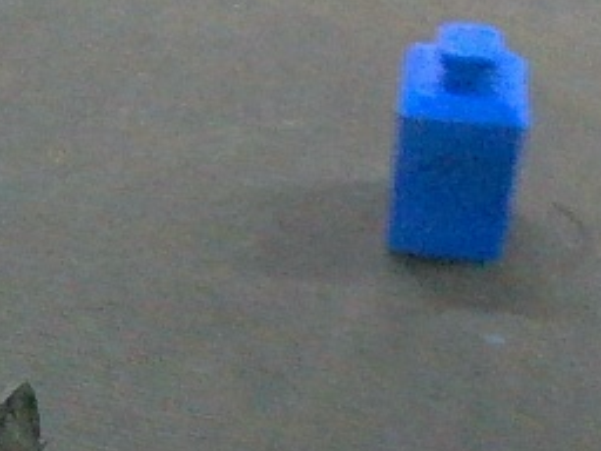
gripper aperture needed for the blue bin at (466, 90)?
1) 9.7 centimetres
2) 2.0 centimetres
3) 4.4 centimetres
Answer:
3
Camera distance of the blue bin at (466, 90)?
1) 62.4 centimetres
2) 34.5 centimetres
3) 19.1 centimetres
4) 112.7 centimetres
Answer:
2
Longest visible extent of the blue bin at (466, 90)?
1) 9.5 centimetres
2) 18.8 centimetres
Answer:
1
